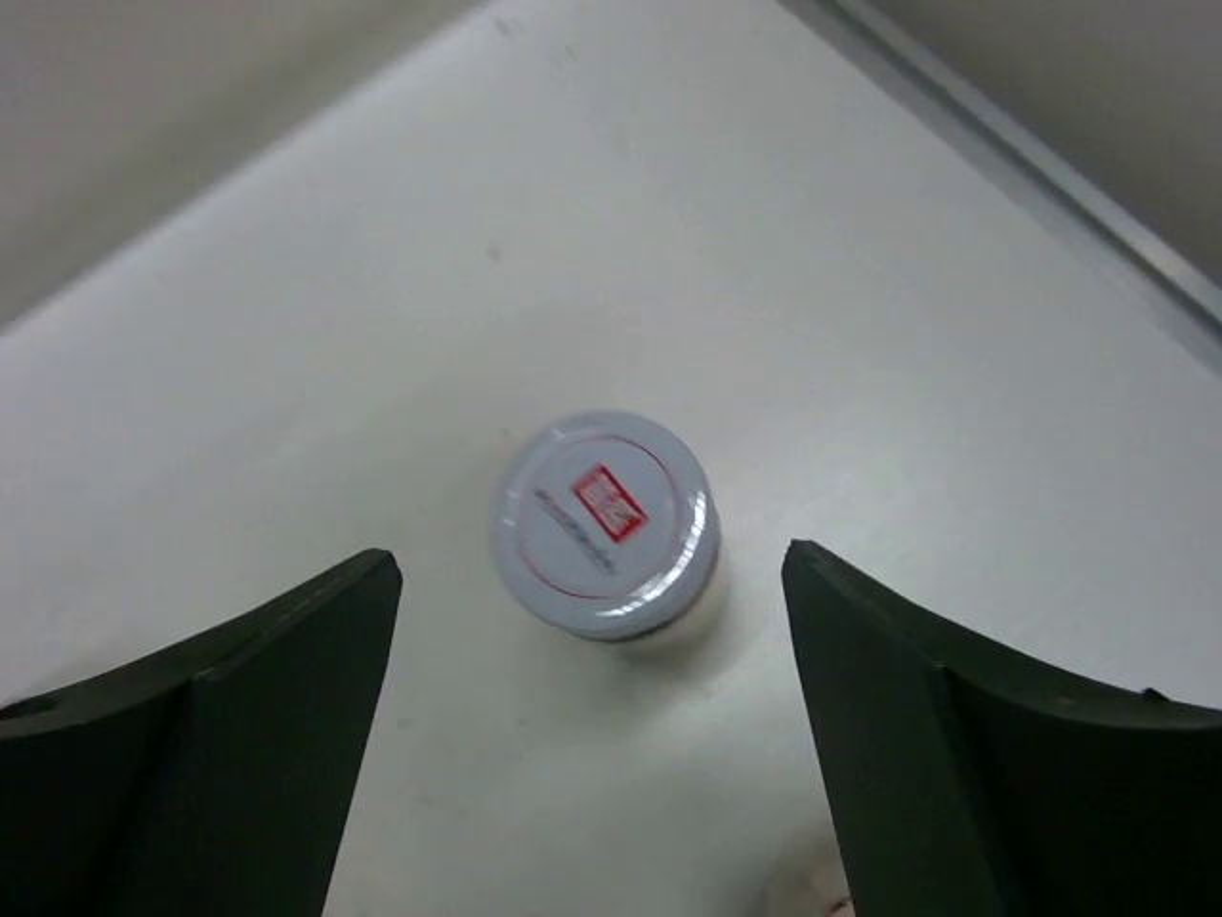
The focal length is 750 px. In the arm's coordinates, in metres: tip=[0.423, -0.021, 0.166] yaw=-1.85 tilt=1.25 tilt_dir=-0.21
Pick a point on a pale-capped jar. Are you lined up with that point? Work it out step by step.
Pale-capped jar: pixel (608, 526)
Spot straight below the gripper: (639, 609)
Gap right in the image ≈ -0.006 m
Gap up in the image ≈ 0.022 m
Image right, in the arm's axes = (cos(yaw), sin(yaw)) = (cos(-1.85), sin(-1.85)) = (-0.276, -0.961)
Image up, in the arm's axes = (-sin(yaw), cos(yaw)) = (0.961, -0.276)
Move = gap right × image right + gap up × image up = -0.006 × (-0.276, -0.961) + 0.022 × (0.961, -0.276) = (0.023, 0.000) m
Target = tip + move = (0.423, -0.021) + (0.023, 0.000) = (0.446, -0.021) m
Distance to move = √(0.023² + 0.000²) = 0.023 m
Lined up (within 0.02 m)? 0.023 ≥ 0.02, so no
